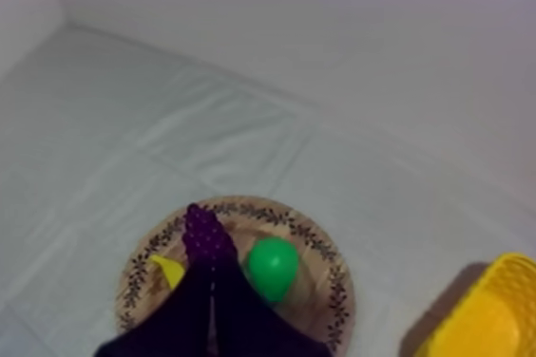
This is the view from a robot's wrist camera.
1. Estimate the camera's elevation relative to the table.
0.47 meters
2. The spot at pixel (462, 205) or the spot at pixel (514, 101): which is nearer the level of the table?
the spot at pixel (462, 205)
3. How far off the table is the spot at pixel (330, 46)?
0.11 meters
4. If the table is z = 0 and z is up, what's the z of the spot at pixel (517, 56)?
0.22 meters
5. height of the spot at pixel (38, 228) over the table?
0.00 meters
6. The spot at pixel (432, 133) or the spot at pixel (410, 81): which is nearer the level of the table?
the spot at pixel (432, 133)
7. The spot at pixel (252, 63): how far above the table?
0.03 meters
